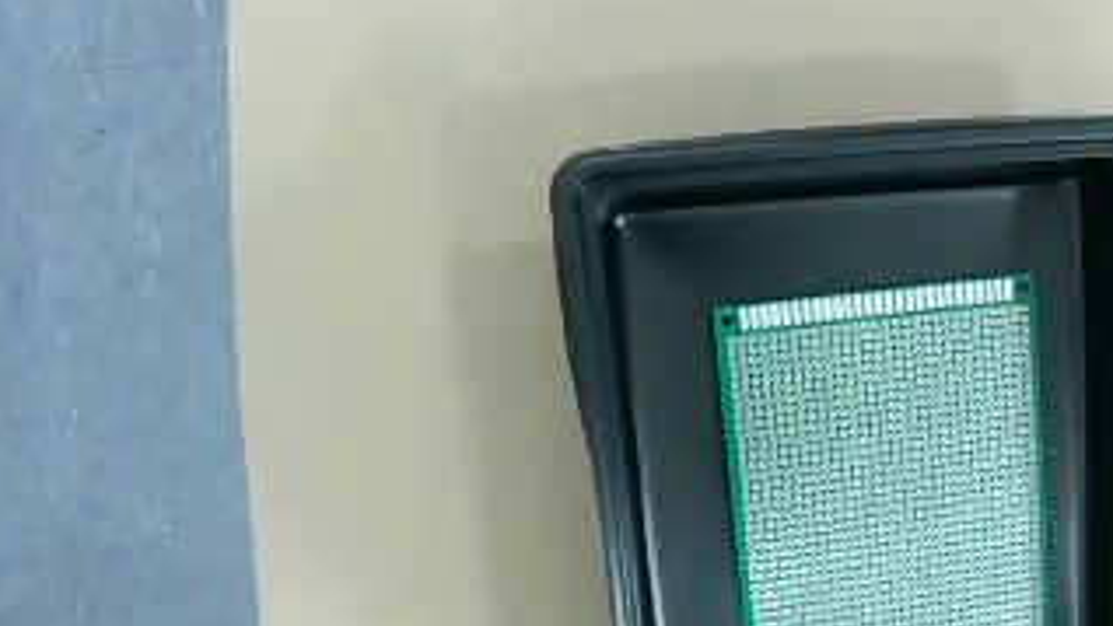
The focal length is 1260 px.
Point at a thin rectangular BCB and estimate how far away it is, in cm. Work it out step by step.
Position in the image: (883, 515)
Endpoints: (735, 539), (1045, 509)
Apparent span = √((1045 - 735)² + (539 - 509)²) = 311 px
True span ≈ 8.0 cm
Distance from the camera = focal length × true span / apparent span = 1260 × 8.0 / 311 = 32.4 cm
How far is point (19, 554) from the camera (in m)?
1.161
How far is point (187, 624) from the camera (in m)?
1.189
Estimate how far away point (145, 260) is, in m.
1.117
